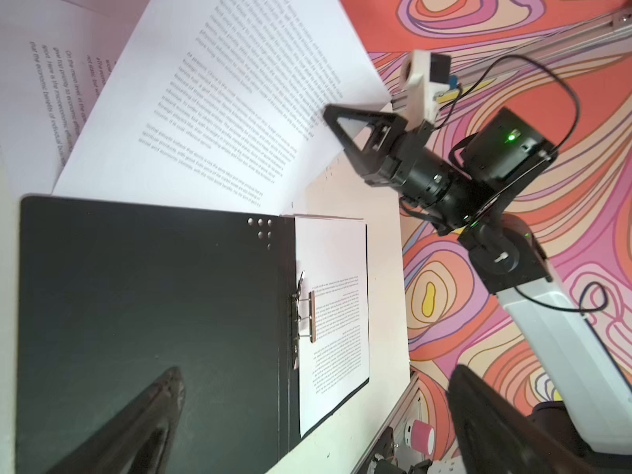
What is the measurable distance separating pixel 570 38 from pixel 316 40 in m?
0.576

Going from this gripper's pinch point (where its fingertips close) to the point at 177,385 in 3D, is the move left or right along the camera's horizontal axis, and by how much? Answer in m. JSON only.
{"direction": "left", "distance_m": 0.047}

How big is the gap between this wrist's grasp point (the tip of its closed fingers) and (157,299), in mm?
208

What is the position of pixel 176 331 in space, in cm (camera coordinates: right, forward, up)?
(-13.5, 25.8, -8.5)

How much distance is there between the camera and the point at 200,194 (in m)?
0.278

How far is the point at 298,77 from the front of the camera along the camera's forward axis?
260mm

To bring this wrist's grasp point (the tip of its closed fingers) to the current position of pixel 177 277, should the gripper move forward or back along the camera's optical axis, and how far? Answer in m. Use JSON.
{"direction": "forward", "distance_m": 0.163}

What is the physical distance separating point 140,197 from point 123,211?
19 millimetres

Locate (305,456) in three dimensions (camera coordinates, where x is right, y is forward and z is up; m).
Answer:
(-0.015, 0.402, -0.307)

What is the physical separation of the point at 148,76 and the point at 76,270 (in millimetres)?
155

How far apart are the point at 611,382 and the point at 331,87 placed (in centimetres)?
40.1

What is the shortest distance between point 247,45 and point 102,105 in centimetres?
12.7

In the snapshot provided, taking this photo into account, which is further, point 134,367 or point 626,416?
point 626,416

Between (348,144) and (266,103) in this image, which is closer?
(266,103)

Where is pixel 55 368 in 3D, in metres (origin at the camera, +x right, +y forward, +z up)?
(-0.189, 0.192, -0.089)

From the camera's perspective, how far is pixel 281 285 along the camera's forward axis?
0.368 m

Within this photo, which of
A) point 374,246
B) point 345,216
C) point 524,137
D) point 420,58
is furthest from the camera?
point 374,246

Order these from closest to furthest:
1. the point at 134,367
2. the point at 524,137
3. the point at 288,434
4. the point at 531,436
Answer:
the point at 531,436, the point at 134,367, the point at 524,137, the point at 288,434

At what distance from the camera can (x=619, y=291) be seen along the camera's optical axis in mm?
513

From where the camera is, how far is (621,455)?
0.885 feet

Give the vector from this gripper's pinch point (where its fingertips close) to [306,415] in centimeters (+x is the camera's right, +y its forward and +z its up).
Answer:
(-1.2, 30.9, -20.2)

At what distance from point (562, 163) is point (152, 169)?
72.8 centimetres

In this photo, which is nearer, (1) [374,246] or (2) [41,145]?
(2) [41,145]

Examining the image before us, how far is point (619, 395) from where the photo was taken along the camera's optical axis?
269 millimetres

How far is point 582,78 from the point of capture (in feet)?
1.694

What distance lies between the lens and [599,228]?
52.0 centimetres

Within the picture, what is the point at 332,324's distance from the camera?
0.461 metres
